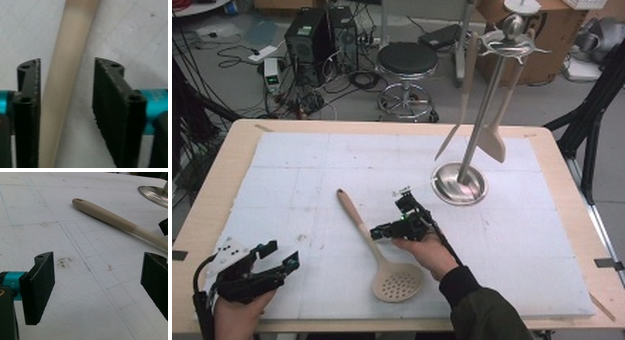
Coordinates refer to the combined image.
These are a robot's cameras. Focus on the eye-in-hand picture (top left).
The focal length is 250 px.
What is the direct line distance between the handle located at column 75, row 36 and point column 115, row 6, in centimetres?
2.9cm
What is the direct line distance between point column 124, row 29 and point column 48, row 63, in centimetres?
4.6cm
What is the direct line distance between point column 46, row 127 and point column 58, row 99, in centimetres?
1.4cm
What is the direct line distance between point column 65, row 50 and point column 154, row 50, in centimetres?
4.0cm
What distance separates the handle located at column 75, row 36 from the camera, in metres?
0.125m
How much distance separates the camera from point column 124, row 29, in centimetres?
13.0cm
